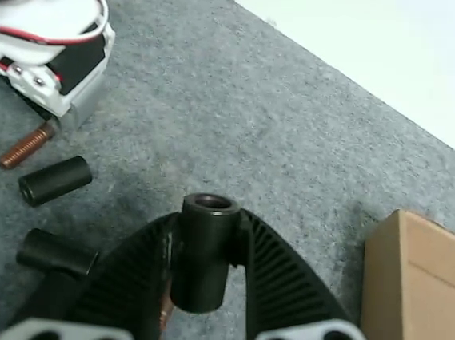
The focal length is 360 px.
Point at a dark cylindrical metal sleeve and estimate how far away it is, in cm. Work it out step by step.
Pixel: (50, 183)
Endpoints: (49, 166), (61, 195)
Apparent span = √((61 - 49)² + (195 - 166)²) = 31 px
Physical span ≈ 1.7 cm
Depth = focal length · physical span / apparent span = 360 · 1.7 / 31 = 19.7 cm
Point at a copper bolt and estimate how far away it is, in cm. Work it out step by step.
Pixel: (33, 141)
Endpoints: (0, 166), (52, 127)
Apparent span = √((52 - 0)² + (166 - 127)²) = 65 px
Physical span ≈ 3.5 cm
Depth = focal length · physical span / apparent span = 360 · 3.5 / 65 = 19.4 cm
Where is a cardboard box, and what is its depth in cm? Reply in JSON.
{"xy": [418, 265], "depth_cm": 25.7}
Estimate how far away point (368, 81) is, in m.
0.419
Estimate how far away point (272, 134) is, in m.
0.301
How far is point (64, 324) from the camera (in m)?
0.069
